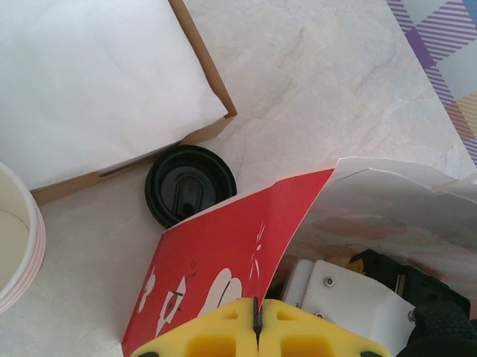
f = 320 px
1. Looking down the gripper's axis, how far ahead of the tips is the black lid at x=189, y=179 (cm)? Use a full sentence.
Projected onto the approach axis, the distance from the fingertips to the black lid at x=189, y=179 comes to 23.6 cm.
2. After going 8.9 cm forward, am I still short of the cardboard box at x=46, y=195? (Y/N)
Y
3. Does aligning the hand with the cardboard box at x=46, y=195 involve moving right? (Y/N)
N
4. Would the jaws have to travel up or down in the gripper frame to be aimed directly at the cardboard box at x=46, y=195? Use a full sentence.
In the tool frame, the vertical direction toward the cardboard box at x=46, y=195 is down.
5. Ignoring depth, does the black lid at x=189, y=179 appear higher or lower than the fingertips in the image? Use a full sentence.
The black lid at x=189, y=179 is higher in the image.
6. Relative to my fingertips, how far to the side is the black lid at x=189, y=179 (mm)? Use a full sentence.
The TCP must translate sideways to align with the black lid at x=189, y=179, by 69 mm left.
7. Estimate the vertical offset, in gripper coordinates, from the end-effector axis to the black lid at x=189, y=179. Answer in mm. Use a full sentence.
For the arm to point straight at the black lid at x=189, y=179, its up/down shift in the gripper's frame is 57 mm down.
